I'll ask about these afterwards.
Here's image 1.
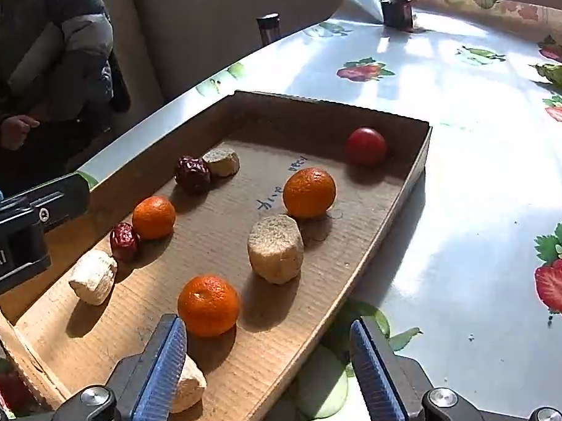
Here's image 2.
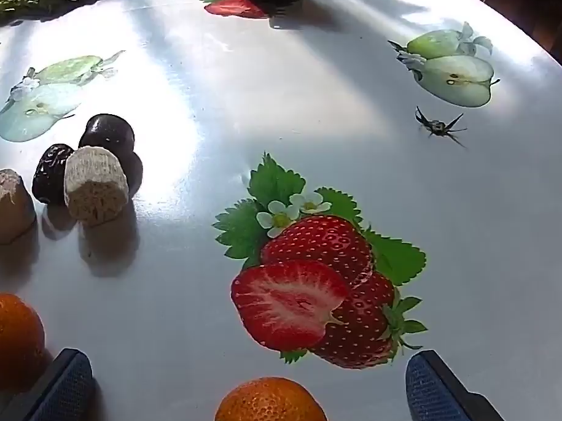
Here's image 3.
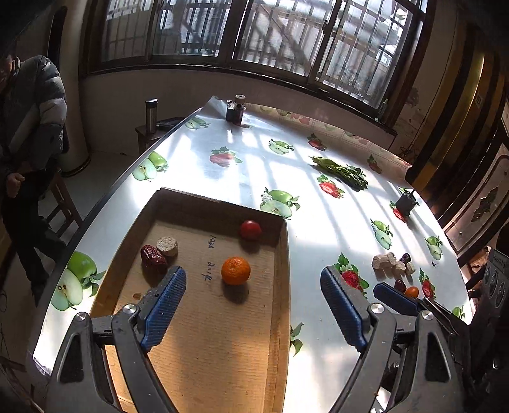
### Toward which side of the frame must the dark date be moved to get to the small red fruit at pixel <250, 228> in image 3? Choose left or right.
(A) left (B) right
(B)

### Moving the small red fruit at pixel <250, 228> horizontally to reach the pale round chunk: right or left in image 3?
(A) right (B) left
(B)

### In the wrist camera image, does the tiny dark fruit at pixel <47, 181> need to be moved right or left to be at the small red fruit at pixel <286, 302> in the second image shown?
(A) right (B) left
(A)

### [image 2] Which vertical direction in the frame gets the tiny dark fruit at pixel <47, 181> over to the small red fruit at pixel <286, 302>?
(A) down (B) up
(A)

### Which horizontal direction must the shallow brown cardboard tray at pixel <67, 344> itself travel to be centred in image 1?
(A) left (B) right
(B)

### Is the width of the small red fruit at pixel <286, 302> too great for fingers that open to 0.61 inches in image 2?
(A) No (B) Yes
(B)

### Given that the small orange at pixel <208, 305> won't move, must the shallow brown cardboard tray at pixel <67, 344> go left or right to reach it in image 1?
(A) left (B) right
(B)

